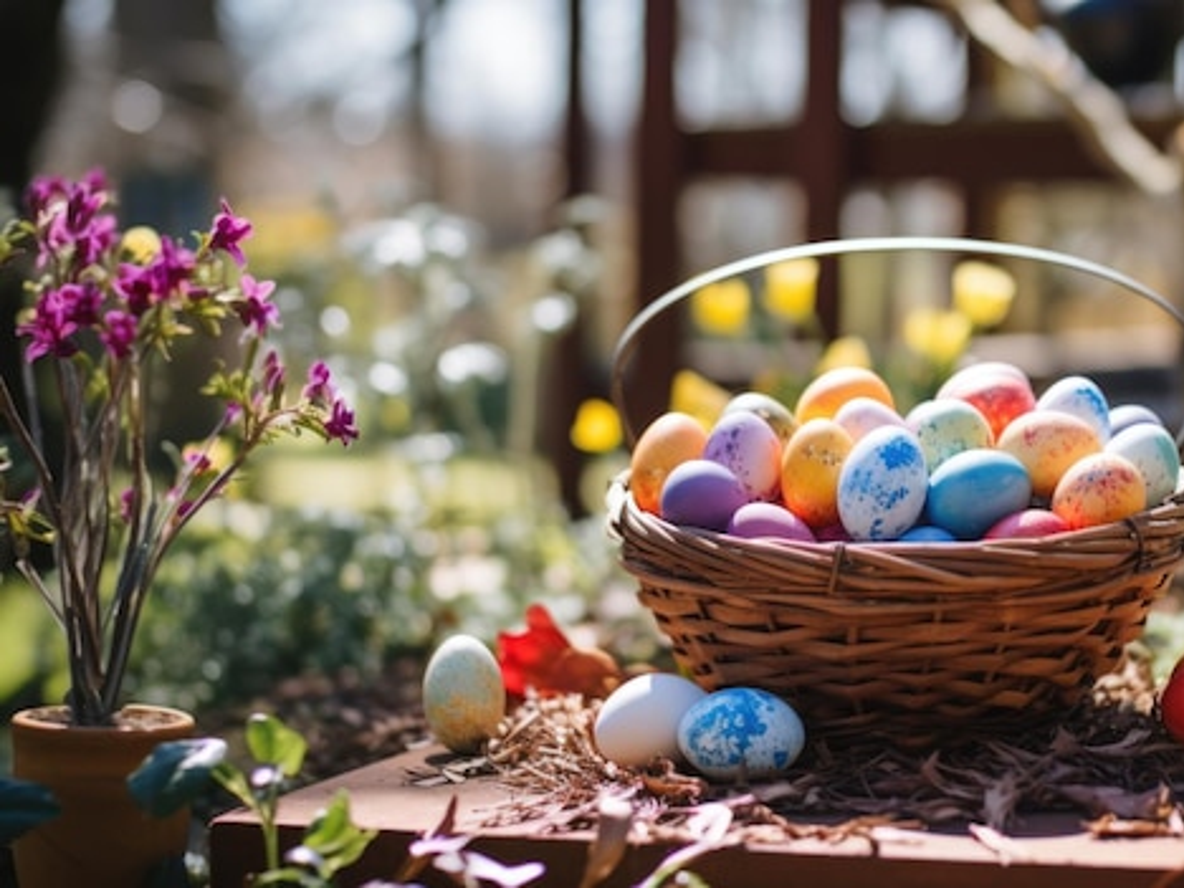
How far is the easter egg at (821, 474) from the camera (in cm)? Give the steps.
Edge pixels: (830, 420), (811, 528)
Real size ≈ 16.1 cm
Size in pixels = sqrt((830 - 811)^2 + (528 - 420)^2) = 110 px
Focal length ≈ 1770 px
Distance from the camera = focal length * real size / size in pixels = 1770 * 16.1 / 110 = 259.1 cm
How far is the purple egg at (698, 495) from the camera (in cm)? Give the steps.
Edge pixels: (660, 497), (747, 497)
Real size ≈ 12.4 cm
Size in pixels = 747 - 660 = 87 px
Distance from the camera = focal length * real size / size in pixels = 1770 * 12.4 / 87 = 252.3 cm
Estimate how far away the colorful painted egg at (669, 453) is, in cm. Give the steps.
Edge pixels: (696, 418), (635, 501)
Real size ≈ 15.8 cm
Size in pixels = sqrt((696 - 635)^2 + (501 - 418)^2) = 103 px
Distance from the camera = focal length * real size / size in pixels = 1770 * 15.8 / 103 = 271.5 cm
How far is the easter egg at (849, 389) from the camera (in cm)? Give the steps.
Edge pixels: (794, 409), (892, 393)
Real size ≈ 16.1 cm
Size in pixels = sqrt((892 - 794)^2 + (409 - 393)^2) = 99 px
Distance from the camera = focal length * real size / size in pixels = 1770 * 16.1 / 99 = 287.8 cm
